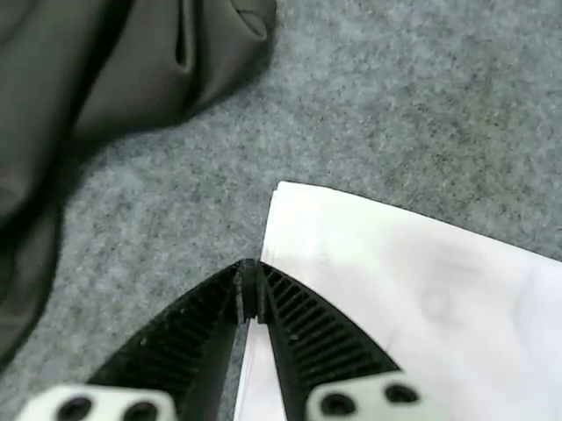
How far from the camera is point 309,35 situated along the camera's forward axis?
142 mm

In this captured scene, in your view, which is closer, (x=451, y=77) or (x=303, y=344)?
(x=303, y=344)

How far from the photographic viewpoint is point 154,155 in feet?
0.448

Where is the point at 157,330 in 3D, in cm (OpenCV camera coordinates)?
(-2.7, 2.9, 9.4)

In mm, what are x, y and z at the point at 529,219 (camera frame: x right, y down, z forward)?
(99, 5, 153)

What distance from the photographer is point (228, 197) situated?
0.458 feet

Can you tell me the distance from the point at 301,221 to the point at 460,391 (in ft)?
0.276

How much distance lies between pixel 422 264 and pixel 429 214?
19 millimetres

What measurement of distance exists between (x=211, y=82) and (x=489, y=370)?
0.142 meters

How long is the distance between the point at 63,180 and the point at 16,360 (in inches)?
2.46

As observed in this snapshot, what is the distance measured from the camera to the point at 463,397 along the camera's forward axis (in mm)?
144

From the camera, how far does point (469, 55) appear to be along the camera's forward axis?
150 millimetres

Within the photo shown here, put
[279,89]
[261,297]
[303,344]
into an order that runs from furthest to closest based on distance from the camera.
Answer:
1. [279,89]
2. [261,297]
3. [303,344]

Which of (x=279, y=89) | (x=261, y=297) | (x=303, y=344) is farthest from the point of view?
(x=279, y=89)

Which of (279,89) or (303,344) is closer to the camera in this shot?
(303,344)

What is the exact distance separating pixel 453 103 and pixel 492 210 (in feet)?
0.142

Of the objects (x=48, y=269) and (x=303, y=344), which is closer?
(x=303, y=344)

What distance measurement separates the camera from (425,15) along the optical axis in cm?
14.8

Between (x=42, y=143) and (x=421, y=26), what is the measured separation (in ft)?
0.444

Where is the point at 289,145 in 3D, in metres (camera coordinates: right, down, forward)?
(0.007, -0.022, 0.142)

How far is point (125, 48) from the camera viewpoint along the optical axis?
127 mm

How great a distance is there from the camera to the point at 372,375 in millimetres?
81

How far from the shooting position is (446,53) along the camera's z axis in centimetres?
14.9
